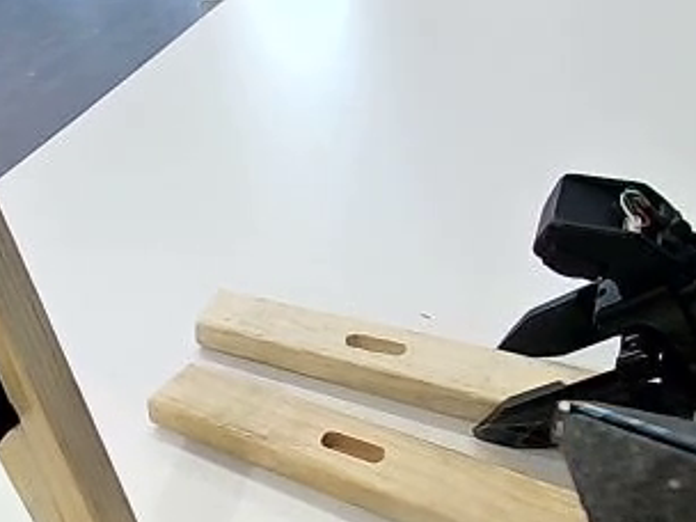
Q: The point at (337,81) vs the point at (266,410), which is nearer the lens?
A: point at (266,410)
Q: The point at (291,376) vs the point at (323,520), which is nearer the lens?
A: point at (323,520)
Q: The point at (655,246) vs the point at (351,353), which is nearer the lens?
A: point at (655,246)
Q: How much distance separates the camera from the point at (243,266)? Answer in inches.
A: 18.0
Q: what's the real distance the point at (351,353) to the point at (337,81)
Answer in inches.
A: 14.7
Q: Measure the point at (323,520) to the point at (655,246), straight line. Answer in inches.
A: 6.7
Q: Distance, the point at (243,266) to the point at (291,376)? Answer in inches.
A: 4.3
